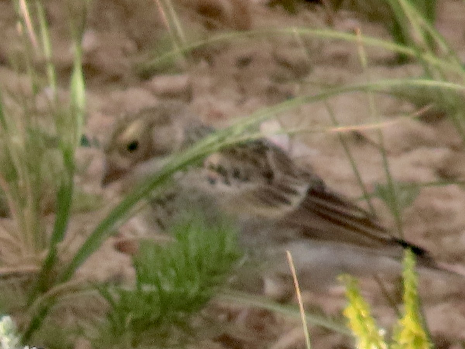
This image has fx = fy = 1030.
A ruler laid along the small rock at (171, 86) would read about 2 centimeters.
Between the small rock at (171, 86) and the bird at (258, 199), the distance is 13 centimeters.
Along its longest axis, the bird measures 13 centimeters.
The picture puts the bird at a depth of 37 centimeters.
